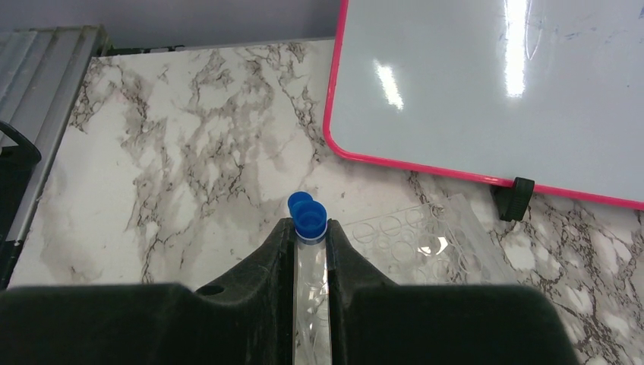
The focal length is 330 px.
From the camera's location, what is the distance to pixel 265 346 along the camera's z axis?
0.06 m

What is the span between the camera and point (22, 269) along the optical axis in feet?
0.74

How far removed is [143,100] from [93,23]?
0.520 feet

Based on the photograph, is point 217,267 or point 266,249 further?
point 217,267

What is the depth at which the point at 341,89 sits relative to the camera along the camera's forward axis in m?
0.26

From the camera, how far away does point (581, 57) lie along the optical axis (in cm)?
22.6

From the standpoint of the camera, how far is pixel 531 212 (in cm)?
26.4

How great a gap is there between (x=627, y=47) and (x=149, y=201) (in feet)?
1.19

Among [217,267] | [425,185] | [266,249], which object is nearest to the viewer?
[266,249]

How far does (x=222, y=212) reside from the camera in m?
0.26

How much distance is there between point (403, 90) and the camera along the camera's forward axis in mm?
249

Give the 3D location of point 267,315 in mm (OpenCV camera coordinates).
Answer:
(-11, 26, 66)

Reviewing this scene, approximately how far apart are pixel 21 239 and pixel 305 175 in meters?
0.21

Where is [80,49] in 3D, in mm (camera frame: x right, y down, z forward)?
(-275, -152, 368)

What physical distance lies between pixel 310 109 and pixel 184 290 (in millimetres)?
299

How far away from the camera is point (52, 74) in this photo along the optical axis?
0.34 metres

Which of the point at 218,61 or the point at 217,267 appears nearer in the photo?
the point at 217,267
